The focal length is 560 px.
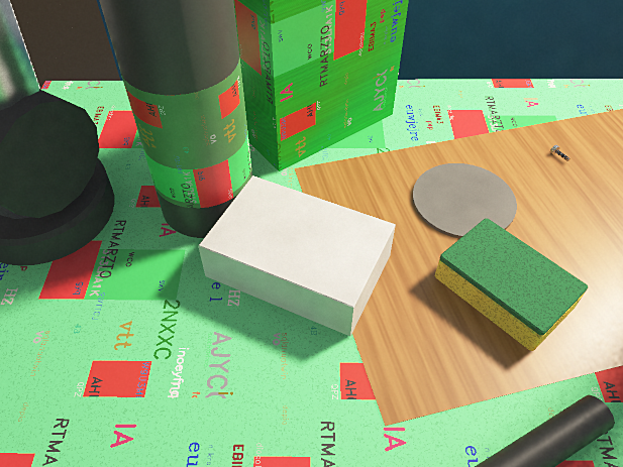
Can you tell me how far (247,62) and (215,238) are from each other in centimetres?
16.7

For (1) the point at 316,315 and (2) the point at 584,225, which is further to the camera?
(2) the point at 584,225

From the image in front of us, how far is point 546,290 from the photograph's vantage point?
43.1cm

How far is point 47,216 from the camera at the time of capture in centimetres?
47.2

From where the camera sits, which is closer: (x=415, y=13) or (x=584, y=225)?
(x=584, y=225)

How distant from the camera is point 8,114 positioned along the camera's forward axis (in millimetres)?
395

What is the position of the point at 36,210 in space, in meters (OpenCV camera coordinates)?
(-0.218, -0.018, 0.440)

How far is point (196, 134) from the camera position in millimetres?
413

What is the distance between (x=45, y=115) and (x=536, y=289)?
0.391 metres

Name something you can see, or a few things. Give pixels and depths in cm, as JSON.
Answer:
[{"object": "sponge", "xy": [510, 282], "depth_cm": 43.5}, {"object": "coaster", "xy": [462, 199], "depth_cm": 52.8}, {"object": "box", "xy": [298, 253], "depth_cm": 43.7}]

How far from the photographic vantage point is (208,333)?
1.444 feet

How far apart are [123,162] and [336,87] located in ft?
0.748

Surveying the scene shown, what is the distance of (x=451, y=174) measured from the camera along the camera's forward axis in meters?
0.549

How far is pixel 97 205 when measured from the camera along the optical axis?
1.596 ft

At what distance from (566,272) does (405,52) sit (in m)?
0.578

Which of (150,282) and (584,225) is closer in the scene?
(150,282)

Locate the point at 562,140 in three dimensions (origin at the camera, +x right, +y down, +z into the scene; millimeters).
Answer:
(260, -96, 588)

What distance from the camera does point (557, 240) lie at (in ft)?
1.646
